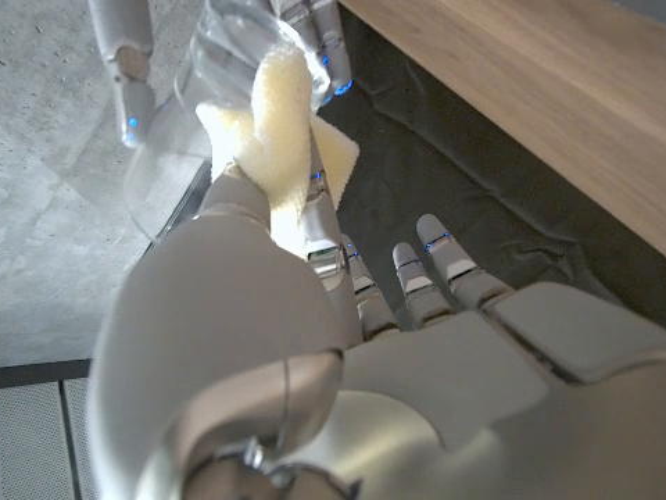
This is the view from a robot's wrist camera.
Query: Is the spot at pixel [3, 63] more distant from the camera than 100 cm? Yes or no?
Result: no
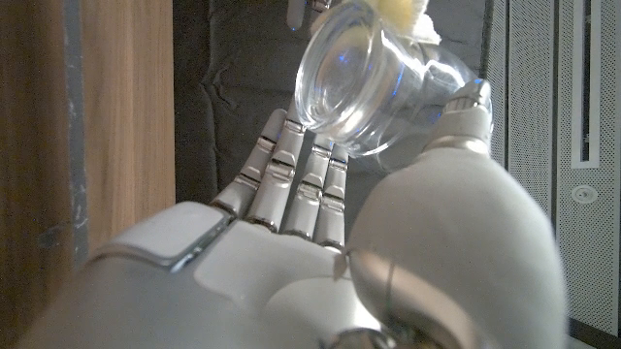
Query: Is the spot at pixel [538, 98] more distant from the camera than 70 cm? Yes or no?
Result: yes
